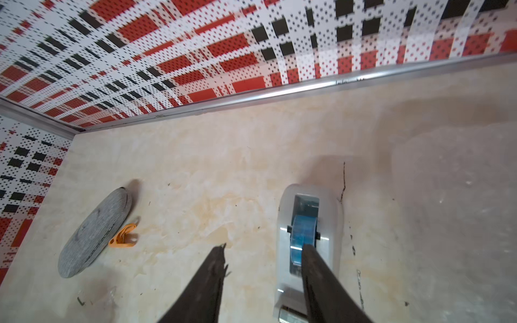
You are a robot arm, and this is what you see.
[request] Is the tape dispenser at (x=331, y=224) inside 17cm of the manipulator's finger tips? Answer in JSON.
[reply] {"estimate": true}
